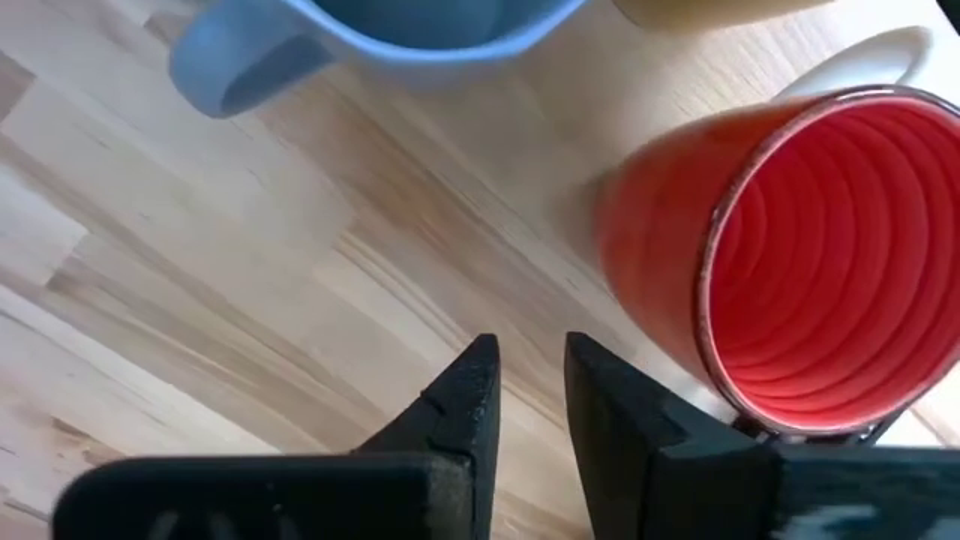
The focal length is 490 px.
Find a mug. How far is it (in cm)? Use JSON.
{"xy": [255, 44], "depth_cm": 10.4}
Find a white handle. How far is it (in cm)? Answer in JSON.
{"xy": [888, 59], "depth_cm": 22.0}
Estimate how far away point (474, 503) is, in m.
0.062
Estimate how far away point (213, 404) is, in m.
0.247
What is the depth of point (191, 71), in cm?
10.5
